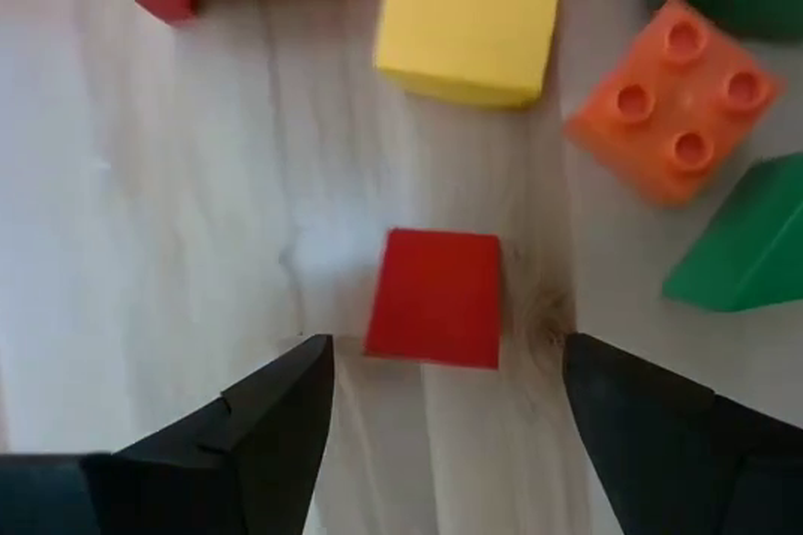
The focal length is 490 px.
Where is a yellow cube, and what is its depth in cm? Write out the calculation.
Location: (463, 47)
Endpoints: (376, 53), (549, 53)
Apparent size = 549 − 376 = 173 px
True size ≈ 3.8 cm
Depth = focal length × true size ÷ apparent size = 490 × 3.8 ÷ 173 = 10.8 cm
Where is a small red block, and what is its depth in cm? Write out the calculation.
Location: (436, 321)
Endpoints: (376, 293), (500, 302)
Apparent size = √((500 − 376)² + (302 − 293)²) = 124 px
True size ≈ 2.9 cm
Depth = focal length × true size ÷ apparent size = 490 × 2.9 ÷ 124 = 11.5 cm
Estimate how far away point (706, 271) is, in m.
0.113
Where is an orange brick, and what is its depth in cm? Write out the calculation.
Location: (662, 120)
Endpoints: (622, 64), (728, 152)
Apparent size = √((728 − 622)² + (152 − 64)²) = 138 px
True size ≈ 3.0 cm
Depth = focal length × true size ÷ apparent size = 490 × 3.0 ÷ 138 = 10.7 cm
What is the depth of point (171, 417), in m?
0.144
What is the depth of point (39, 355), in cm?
14.6
